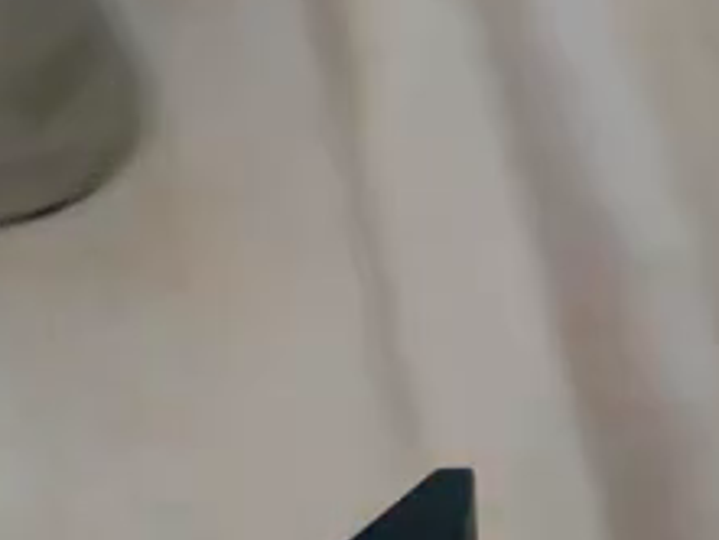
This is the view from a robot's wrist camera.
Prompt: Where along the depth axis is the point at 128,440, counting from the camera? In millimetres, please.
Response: 282 millimetres.

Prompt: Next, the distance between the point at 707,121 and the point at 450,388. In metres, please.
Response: 0.113 metres.

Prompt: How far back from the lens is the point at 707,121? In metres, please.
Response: 0.307 metres.

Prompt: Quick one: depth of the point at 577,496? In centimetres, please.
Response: 27.1 centimetres.

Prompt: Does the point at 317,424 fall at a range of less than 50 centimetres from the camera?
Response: Yep.

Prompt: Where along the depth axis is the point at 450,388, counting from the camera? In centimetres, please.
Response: 28.3 centimetres.

